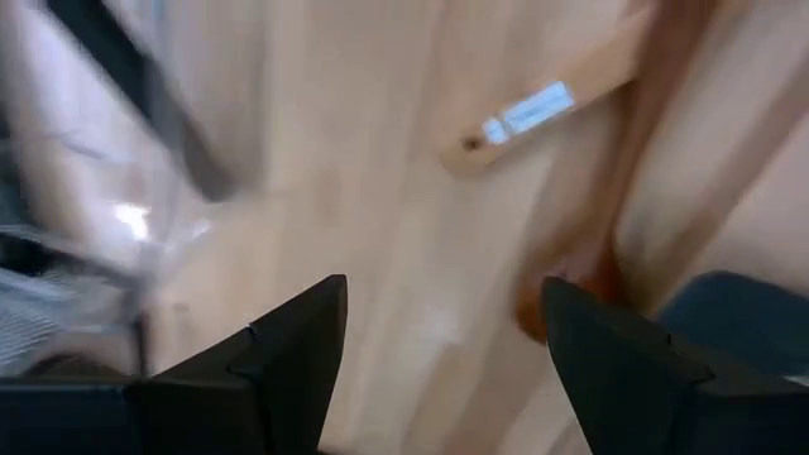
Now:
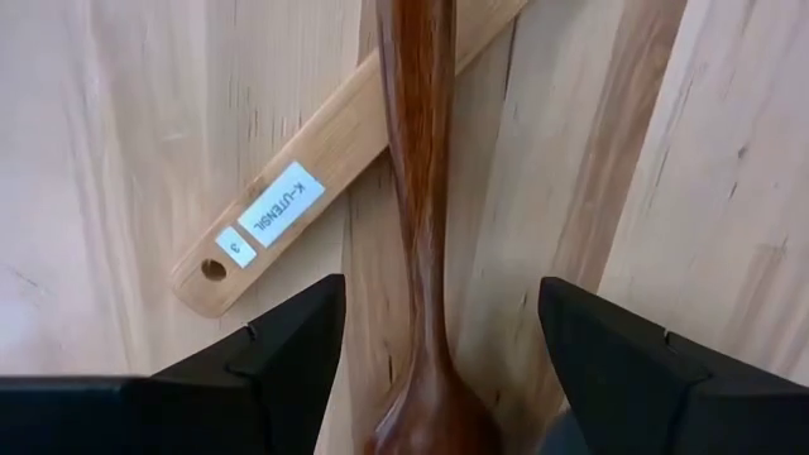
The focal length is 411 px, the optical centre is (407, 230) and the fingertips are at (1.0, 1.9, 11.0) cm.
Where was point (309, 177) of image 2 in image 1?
[565, 93]
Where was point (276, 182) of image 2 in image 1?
[541, 93]
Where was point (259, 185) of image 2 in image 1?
[528, 93]
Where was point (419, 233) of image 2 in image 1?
[631, 140]
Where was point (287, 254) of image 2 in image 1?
[529, 142]
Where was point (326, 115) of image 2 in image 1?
[592, 52]
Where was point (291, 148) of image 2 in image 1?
[560, 71]
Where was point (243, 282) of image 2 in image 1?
[489, 156]
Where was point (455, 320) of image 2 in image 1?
[621, 212]
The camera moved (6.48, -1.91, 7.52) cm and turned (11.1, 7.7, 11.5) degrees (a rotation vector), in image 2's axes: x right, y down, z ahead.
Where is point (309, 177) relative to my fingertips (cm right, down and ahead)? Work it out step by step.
Match in image 1: (565, 93)
Lens distortion: small
With the camera's turn undone = (565, 93) rotated by (-11.1, -7.7, -11.5) degrees = (479, 159)
Disparity in x = 479 - 309 = 170 px
Pixels from centre = 479 - 407 = 72 px
Depth = (focal length × move right - pixels from centre × move ahead) / disparity = (411 × 6.48 - 72 × 7.52) / 170 = (2663.28 - 541.44) / 170 = 2121.84 / 170 = 12.5 cm
Right of the camera = (x - centre x) × depth / focal length = (309 - 407) × 12.5 / 411 = -3.0 cm
Down from the camera = (y - centre y) × depth / focal length = (177 - 230) × 12.5 / 411 = -1.6 cm
From the fingertips = (right, down, depth) - fingertips = (-3.0, -1.6, 12.5) - (1.0, 1.9, 11.0) = (-4.0, -3.5, 1.5) cm
If I closed now, would that point be between the fingertips? no
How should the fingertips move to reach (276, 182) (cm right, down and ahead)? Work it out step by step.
Match in image 1: (541, 93)
Lens distortion: small
With the camera's turn undone = (541, 93) rotated by (-11.1, -7.7, -11.5) degrees = (458, 163)
Disparity in x = 458 - 276 = 182 px
Pixels from centre = 458 - 407 = 51 px
Depth = (focal length × move right - pixels from centre × move ahead) / disparity = (411 × 6.48 - 51 × 7.52) / 182 = (2663.28 - 383.52) / 182 = 2279.76 / 182 = 12.5 cm
Right of the camera = (x - centre x) × depth / focal length = (276 - 407) × 12.5 / 411 = -4.0 cm
Down from the camera = (y - centre y) × depth / focal length = (182 - 230) × 12.5 / 411 = -1.5 cm
From the fingertips = (right, down, depth) - fingertips = (-4.0, -1.5, 12.5) - (1.0, 1.9, 11.0) = (-5.0, -3.4, 1.5) cm
If I closed now, would that point be between the fingertips? no
